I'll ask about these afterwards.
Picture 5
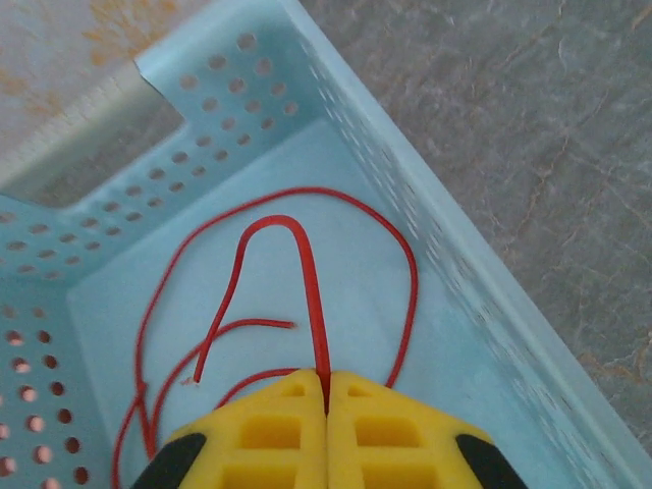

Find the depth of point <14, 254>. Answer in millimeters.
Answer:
Roughly 195 mm from the viewpoint.
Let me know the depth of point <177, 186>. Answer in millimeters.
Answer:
Looks like 212 mm.
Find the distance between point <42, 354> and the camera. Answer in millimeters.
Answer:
It's about 205 mm away.
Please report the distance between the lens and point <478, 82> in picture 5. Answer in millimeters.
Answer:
Depth: 206 mm.
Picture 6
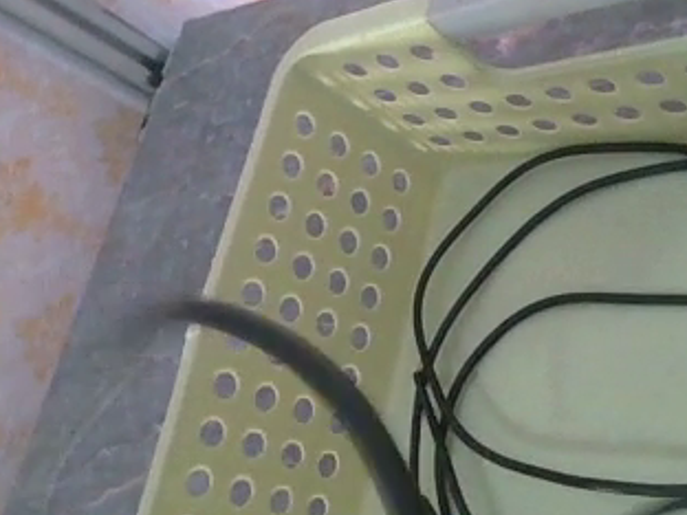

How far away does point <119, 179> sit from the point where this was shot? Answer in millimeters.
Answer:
The camera is 603 mm from point <119, 179>.
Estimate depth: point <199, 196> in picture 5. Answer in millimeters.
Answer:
Looks like 225 mm.
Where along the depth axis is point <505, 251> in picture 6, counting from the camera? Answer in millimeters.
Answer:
291 mm from the camera.
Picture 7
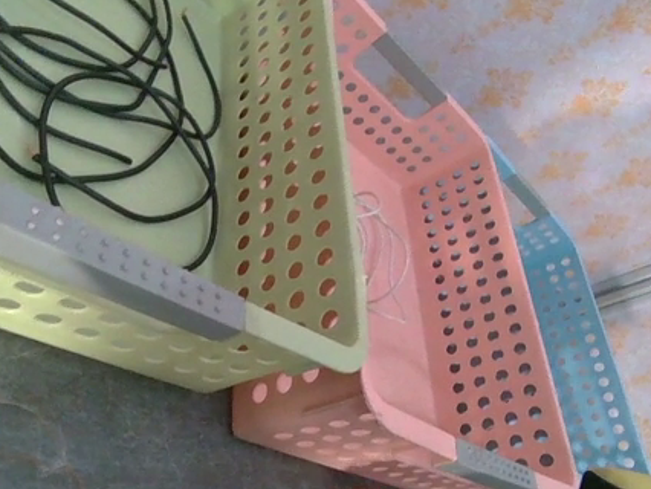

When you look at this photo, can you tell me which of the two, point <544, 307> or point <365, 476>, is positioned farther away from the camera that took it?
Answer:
That's point <544, 307>.
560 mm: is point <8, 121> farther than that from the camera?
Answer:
no
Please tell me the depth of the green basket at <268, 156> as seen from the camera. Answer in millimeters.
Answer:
Roughly 314 mm from the viewpoint.
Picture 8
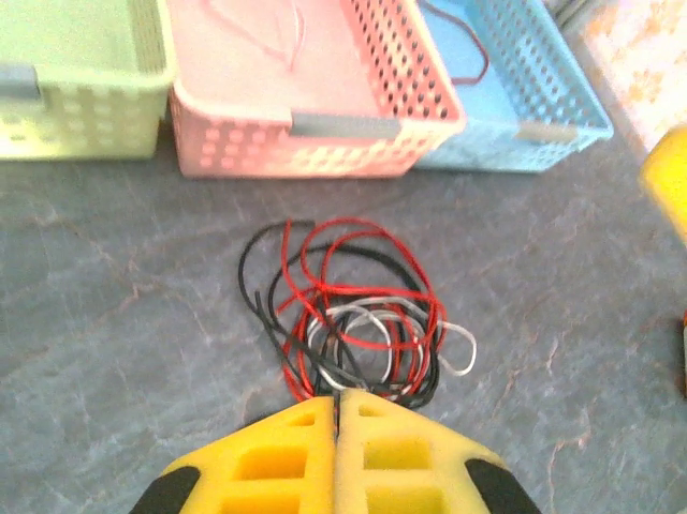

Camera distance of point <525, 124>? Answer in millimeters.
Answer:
I'd estimate 353 mm.
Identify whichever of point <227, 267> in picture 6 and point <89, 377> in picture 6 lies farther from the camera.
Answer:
Point <89, 377> in picture 6 is the farther one.
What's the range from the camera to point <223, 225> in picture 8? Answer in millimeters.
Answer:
Its depth is about 297 mm.
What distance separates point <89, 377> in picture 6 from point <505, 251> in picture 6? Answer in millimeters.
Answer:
Around 267 mm, point to point.
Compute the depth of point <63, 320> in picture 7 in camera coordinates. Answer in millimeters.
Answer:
190 mm or so.
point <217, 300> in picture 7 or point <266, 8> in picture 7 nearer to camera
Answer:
Point <217, 300> in picture 7 is in front.
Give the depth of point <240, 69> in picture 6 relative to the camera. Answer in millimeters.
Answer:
Its depth is about 470 mm.
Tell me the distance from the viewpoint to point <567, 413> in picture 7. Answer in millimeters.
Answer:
Somewhere near 569 mm.
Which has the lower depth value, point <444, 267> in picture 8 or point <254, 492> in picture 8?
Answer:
Closer: point <254, 492> in picture 8
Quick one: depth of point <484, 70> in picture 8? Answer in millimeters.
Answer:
520 mm, roughly.
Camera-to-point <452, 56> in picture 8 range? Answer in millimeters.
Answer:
Roughly 509 mm.
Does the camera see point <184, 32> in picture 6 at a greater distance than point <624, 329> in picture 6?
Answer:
yes
